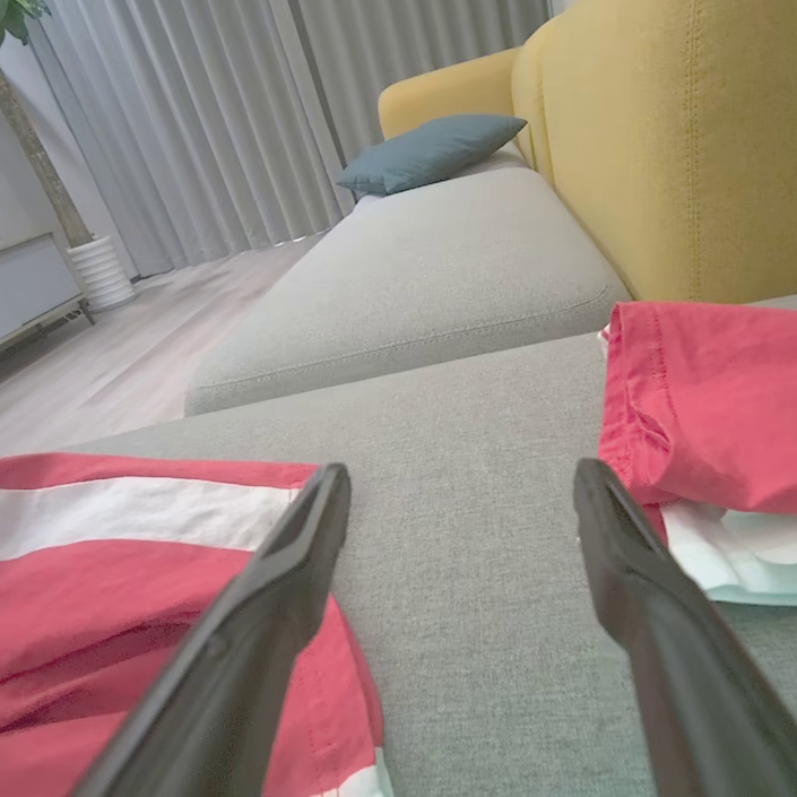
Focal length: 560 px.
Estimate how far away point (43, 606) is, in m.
0.208
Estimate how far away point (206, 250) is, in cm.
379.6
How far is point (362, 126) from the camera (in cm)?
341.2
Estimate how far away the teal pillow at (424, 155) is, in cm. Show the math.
True size: about 53.7 cm
Endpoints: (350, 189), (512, 117)
Size in pixels = sqrt((512 - 350)^2 + (189 - 117)^2) = 177 px
Distance = focal length * true size / size in pixels = 560 * 53.7 / 177 = 169.9 cm
